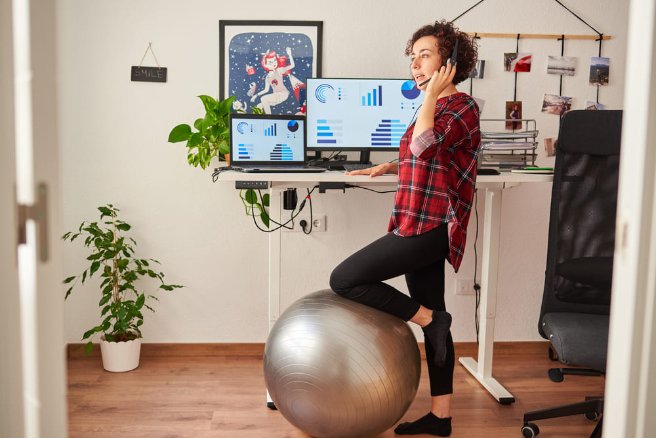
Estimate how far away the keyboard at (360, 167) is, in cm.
234.4
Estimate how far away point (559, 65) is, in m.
2.764
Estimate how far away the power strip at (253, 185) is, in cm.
199.8
